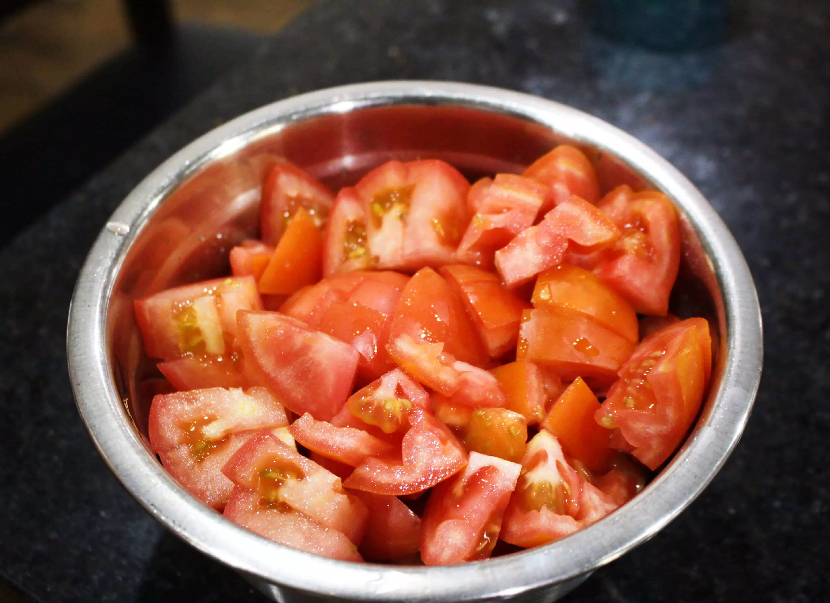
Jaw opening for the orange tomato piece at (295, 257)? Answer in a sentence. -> I'd put it at 1.6 centimeters.
